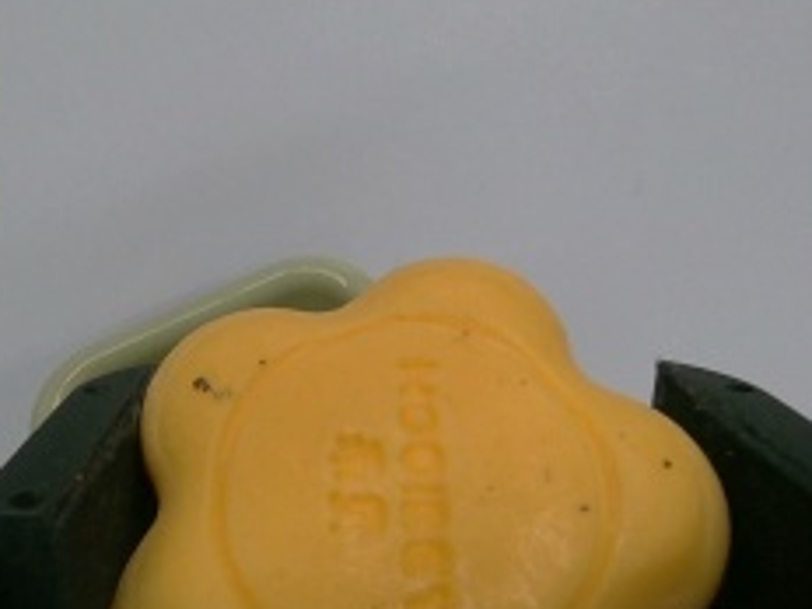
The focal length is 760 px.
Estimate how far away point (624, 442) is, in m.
0.074
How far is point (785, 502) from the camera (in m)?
0.073
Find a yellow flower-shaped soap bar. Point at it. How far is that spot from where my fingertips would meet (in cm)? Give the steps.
Where the fingertips would meet: pixel (390, 421), depth ≈ 11.4 cm
Yellow flower-shaped soap bar: pixel (432, 554), depth ≈ 6.6 cm
Ahead = object depth - fingertip depth = 6.6 - 11.4 = -4.8 cm
Right of the fingertips ≈ 0.0 cm
Down from the fingertips ≈ 0.8 cm
Straight-line distance = √(ahead² + right² + down²) = √((-4.8)² + 0.0² + 0.8²) = 4.9 cm
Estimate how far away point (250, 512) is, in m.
0.070
